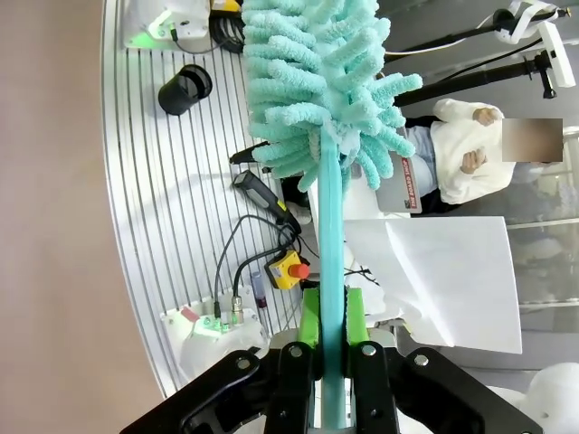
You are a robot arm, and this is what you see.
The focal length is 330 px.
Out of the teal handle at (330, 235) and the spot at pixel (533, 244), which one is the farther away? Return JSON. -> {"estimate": "spot at pixel (533, 244)"}
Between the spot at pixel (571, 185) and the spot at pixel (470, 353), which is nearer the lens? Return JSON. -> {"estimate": "spot at pixel (571, 185)"}
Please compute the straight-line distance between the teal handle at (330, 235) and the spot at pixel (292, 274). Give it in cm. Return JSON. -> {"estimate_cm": 67.7}
